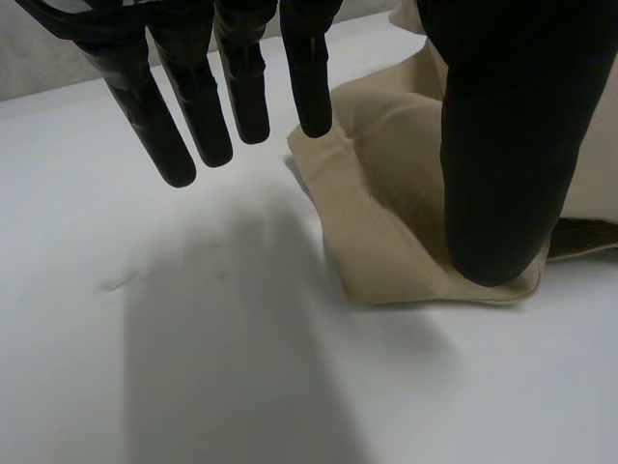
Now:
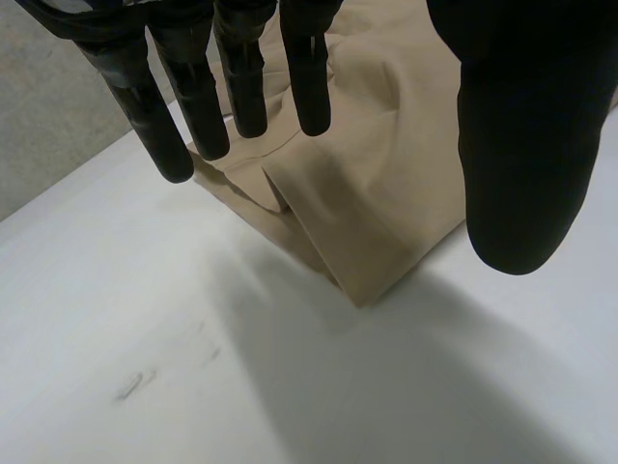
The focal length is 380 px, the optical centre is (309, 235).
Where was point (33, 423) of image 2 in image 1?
[6, 284]
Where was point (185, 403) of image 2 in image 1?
[178, 311]
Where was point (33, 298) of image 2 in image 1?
[35, 173]
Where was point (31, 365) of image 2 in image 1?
[17, 231]
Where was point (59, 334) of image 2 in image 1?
[55, 213]
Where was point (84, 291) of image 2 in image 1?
[93, 182]
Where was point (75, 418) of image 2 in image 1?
[54, 291]
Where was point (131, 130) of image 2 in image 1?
hidden
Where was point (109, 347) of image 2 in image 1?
[107, 239]
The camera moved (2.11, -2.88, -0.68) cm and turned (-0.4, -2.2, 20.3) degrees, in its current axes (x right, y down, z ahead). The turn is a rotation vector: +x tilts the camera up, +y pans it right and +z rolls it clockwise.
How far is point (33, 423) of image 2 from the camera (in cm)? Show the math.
Same point in image 1: (6, 284)
Lens distortion: small
Corrected for the turn = (6, 284) rotated by (0.4, 2.2, -20.3) degrees = (63, 377)
Parallax in y = 377 - 423 = -46 px
Pixels from centre = 377 - 235 = 142 px
Depth = (focal length * move down - pixels from centre * move ahead) / parallax = (380 * (-2.88) - 142 * (-0.68)) / (-46) = (-1094.4 - (-96.56)) / (-46) = -997.84 / (-46) = 21.7 cm
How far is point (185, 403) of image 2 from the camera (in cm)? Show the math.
Same point in image 1: (178, 311)
Lens distortion: small
Corrected for the turn = (178, 311) rotated by (0.4, 2.2, -20.3) degrees = (227, 345)
Parallax in y = 345 - 403 = -58 px
Pixels from centre = 345 - 235 = 110 px
Depth = (focal length * move down - pixels from centre * move ahead) / parallax = (380 * (-2.88) - 110 * (-0.68)) / (-58) = (-1094.4 - (-74.8)) / (-58) = -1019.6 / (-58) = 17.6 cm
